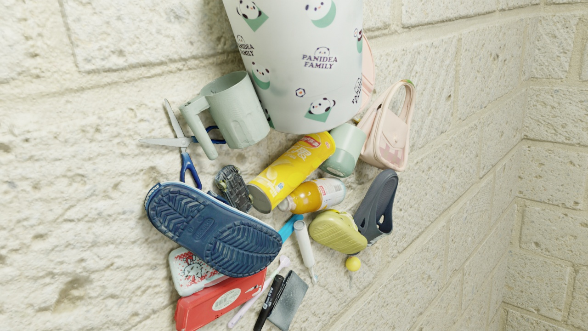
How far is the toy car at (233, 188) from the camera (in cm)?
75.9
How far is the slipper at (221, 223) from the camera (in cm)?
70.4
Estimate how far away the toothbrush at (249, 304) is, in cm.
87.6
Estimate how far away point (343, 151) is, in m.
0.93
